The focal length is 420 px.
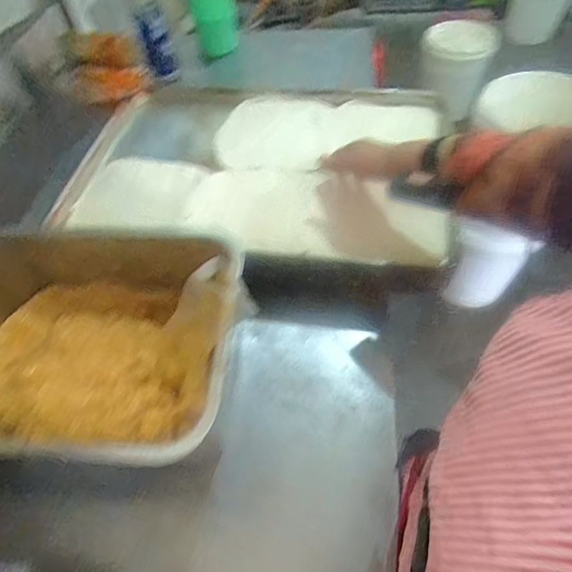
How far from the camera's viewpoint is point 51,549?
0.443 m

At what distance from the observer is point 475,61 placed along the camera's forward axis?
207.5cm

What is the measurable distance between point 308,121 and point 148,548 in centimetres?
70.2

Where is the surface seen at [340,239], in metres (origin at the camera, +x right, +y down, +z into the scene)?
(0.080, -0.069, 0.621)

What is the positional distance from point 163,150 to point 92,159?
0.117 meters

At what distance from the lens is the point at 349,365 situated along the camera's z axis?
1.810 ft

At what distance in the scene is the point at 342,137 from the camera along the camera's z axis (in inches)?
31.08

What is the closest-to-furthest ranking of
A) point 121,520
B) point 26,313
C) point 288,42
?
point 121,520, point 26,313, point 288,42

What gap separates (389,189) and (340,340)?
0.206 metres

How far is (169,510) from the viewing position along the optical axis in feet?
1.607

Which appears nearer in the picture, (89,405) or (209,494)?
(89,405)

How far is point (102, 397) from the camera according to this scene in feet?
1.487

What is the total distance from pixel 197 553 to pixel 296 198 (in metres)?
0.481

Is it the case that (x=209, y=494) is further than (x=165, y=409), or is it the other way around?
(x=209, y=494)

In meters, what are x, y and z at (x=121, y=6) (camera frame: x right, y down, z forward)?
(-0.387, -0.660, 0.991)

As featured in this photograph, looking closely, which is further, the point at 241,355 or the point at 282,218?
the point at 282,218

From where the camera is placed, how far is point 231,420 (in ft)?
1.723

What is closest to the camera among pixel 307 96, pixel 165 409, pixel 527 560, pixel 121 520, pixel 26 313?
pixel 527 560

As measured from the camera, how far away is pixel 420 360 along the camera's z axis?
21.03 inches

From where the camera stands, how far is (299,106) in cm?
76.6

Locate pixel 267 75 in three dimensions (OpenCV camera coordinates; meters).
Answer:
(-0.062, -0.714, 1.427)

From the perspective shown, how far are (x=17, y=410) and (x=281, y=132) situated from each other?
616 millimetres

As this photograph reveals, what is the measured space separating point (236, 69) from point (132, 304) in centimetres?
96.2
